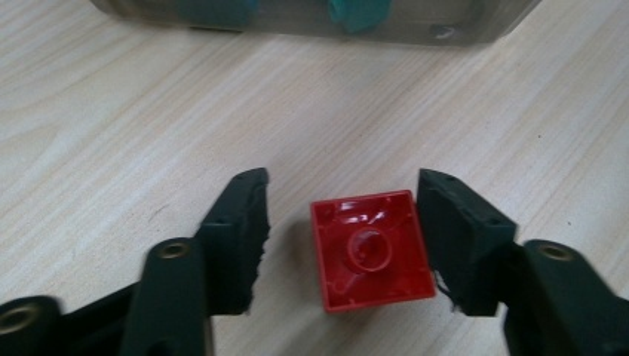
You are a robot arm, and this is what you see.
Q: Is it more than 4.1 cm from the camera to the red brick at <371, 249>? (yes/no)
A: Yes.
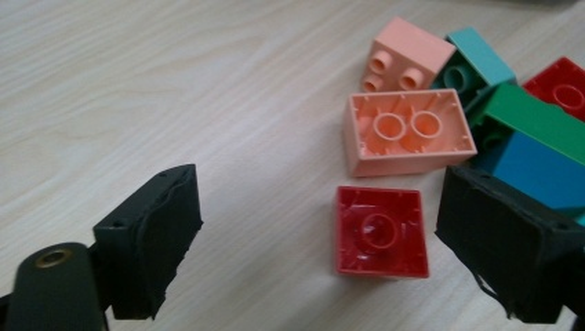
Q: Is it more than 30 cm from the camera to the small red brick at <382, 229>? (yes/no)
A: No.
